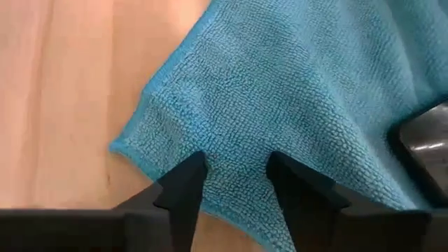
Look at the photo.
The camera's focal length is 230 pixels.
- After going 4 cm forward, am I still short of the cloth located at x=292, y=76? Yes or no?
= no
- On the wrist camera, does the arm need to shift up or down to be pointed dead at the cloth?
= up
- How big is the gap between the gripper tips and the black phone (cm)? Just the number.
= 8.4
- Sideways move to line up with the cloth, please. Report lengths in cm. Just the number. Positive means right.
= 2.4
